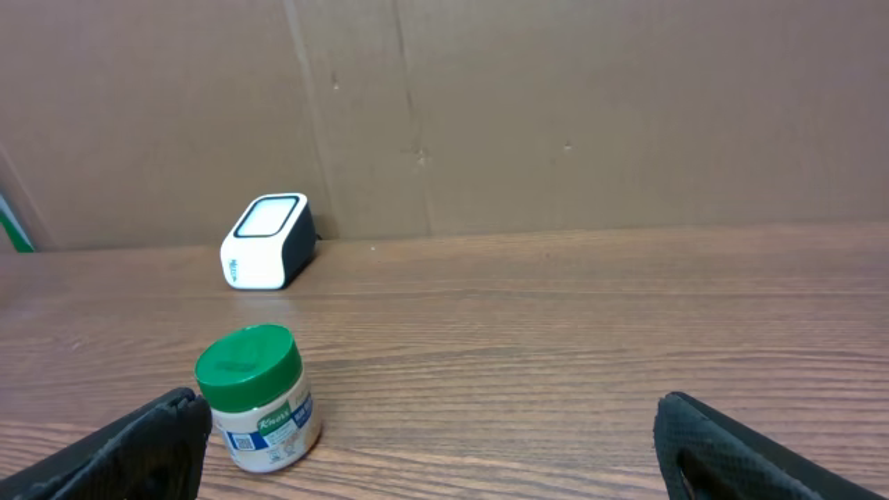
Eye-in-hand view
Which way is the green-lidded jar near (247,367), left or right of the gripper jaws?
Left
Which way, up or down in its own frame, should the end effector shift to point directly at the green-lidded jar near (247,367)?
Down
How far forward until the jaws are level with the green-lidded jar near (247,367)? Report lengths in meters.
0.161 m
